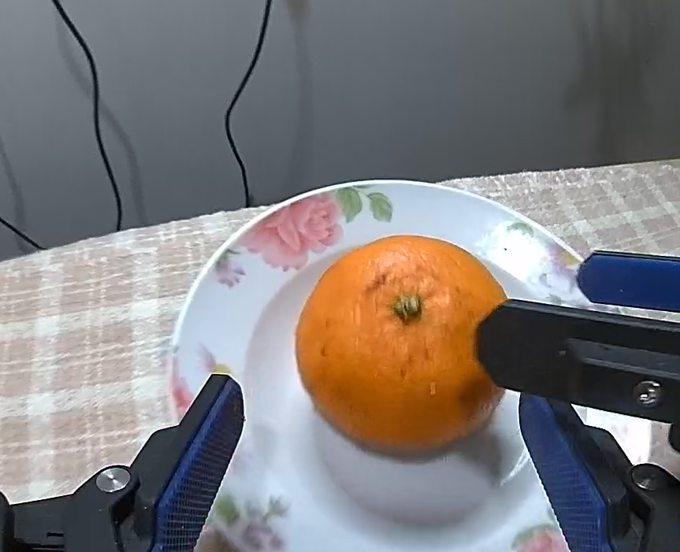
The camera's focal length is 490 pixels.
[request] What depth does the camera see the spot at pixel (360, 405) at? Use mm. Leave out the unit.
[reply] 137
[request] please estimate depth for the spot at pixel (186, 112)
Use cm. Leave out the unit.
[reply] 37.2
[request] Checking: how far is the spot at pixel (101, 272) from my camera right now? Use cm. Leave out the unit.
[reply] 20.9
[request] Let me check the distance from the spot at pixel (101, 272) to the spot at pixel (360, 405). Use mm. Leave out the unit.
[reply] 144
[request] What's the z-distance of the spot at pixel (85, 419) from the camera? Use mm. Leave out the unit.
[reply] 166
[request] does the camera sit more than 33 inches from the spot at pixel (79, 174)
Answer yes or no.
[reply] No
